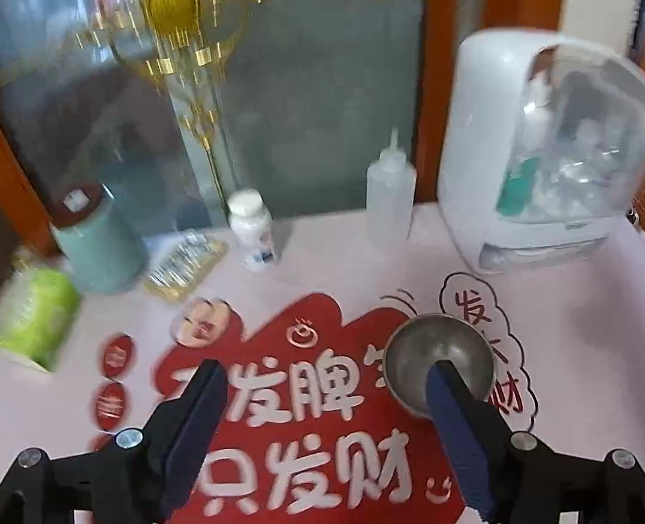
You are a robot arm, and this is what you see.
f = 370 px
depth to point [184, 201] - 21.1 in
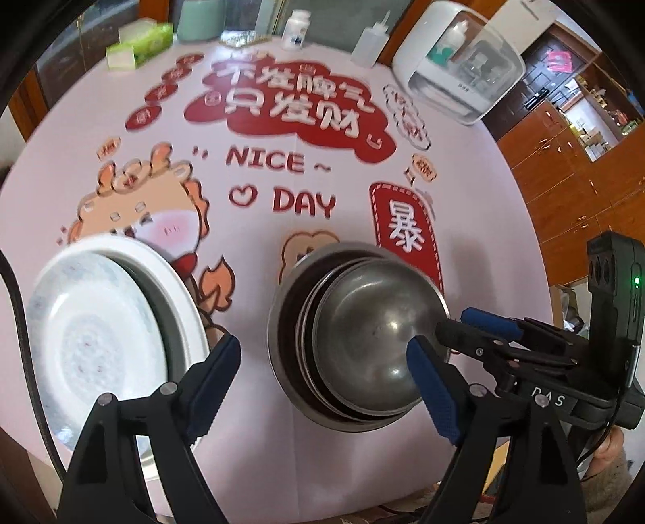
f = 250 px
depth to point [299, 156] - 10.9 in
